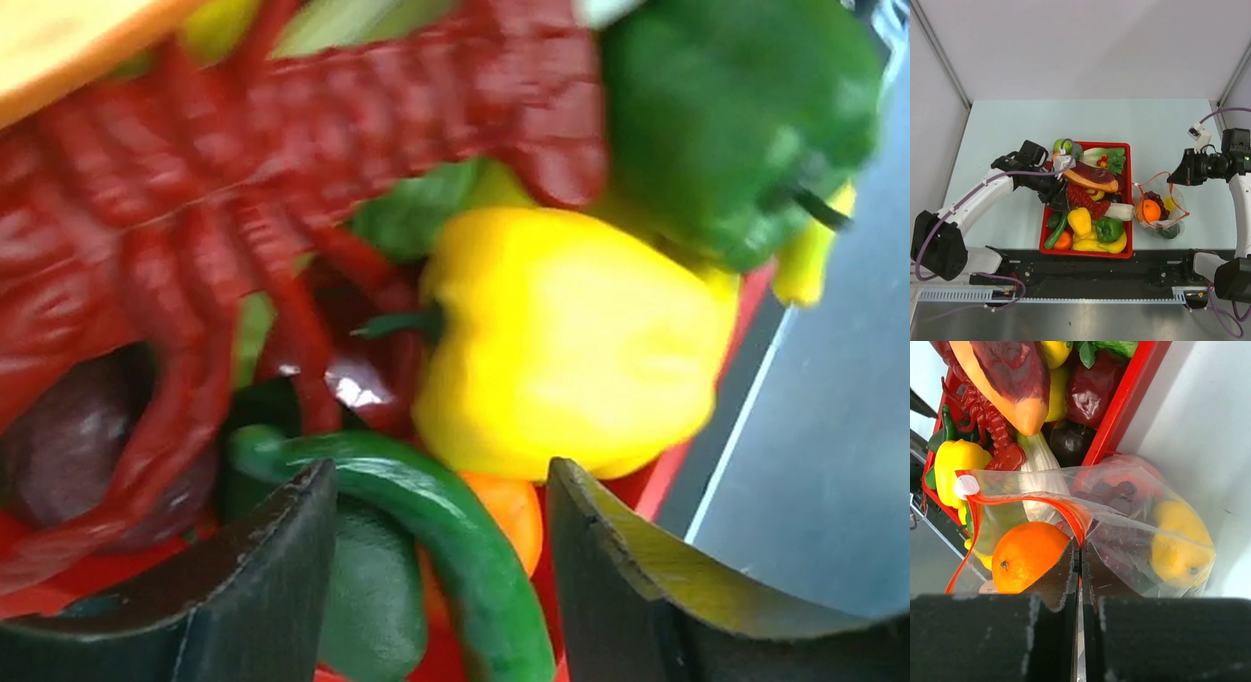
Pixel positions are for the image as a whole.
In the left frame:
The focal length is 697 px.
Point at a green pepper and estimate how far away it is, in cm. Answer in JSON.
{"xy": [727, 105], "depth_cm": 19.0}
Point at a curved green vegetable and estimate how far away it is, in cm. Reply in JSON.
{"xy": [487, 574], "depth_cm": 20.7}
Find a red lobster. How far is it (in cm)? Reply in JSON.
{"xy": [141, 190], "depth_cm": 14.3}
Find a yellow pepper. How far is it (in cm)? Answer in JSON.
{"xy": [568, 334], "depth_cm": 17.0}
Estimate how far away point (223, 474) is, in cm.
19.7
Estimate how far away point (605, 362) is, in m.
0.175
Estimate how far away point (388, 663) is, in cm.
19.8
